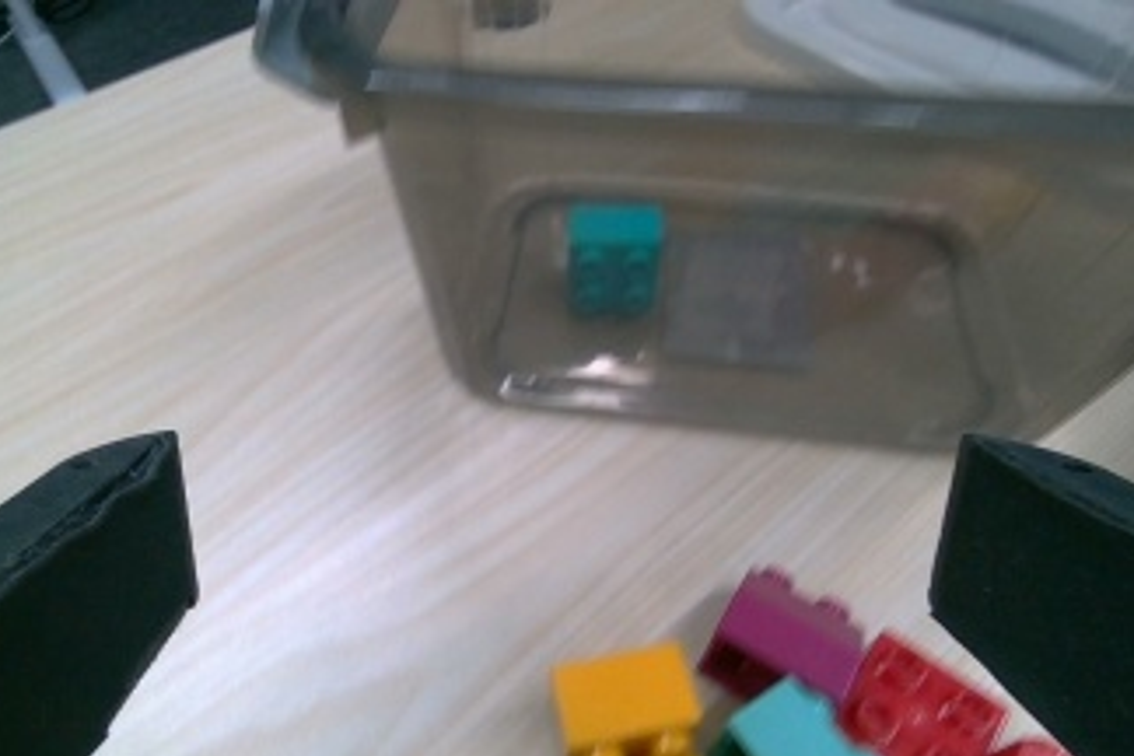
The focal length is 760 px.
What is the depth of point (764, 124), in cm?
13.8
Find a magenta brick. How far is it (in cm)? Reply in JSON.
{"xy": [785, 635], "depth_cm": 17.9}
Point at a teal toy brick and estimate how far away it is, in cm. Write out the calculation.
Location: (614, 232)
Edge pixels: (568, 260), (659, 260)
Size in the image = 659 − 568 = 91 px
Physical size ≈ 2.2 cm
Distance = focal length × physical size / size in the image = 760 × 2.2 / 91 = 18.4 cm
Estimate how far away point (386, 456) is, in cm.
25.3
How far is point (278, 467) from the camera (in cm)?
25.2
